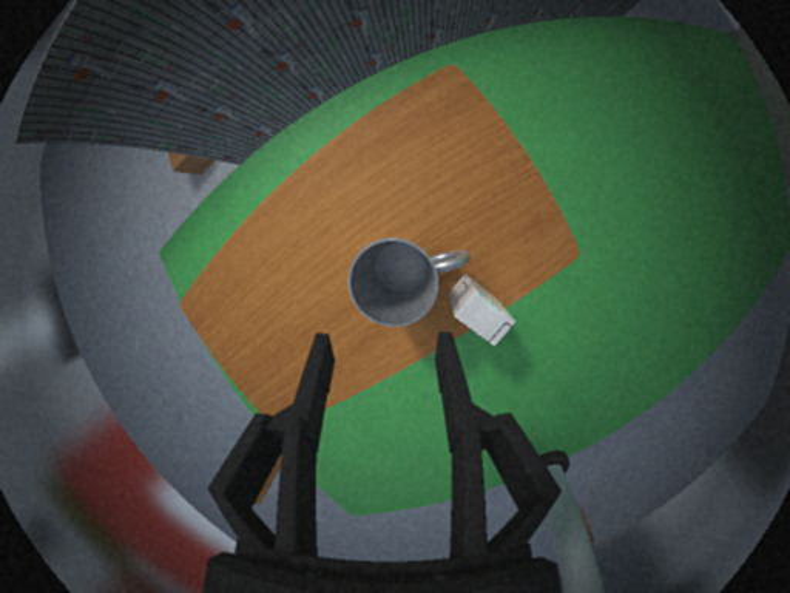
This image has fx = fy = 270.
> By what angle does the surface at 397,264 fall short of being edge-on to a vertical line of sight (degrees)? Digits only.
90
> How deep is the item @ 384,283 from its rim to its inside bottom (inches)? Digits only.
3
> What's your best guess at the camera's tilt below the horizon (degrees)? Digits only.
73
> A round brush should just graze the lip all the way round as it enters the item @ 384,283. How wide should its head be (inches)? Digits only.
3
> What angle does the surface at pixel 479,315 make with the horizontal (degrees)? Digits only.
0
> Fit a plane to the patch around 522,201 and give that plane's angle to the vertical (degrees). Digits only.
90
